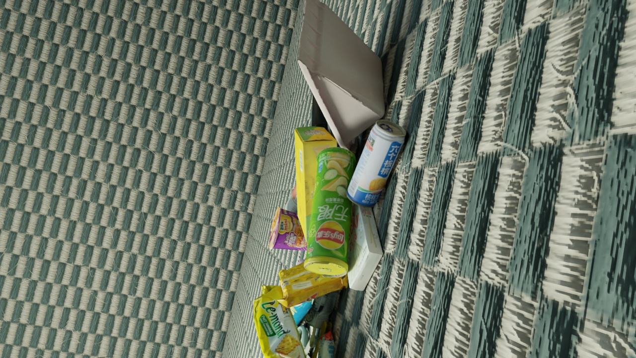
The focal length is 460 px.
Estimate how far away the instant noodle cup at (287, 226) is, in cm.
116.4
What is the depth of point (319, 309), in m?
0.837
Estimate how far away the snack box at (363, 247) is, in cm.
75.8
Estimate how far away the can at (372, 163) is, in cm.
71.9
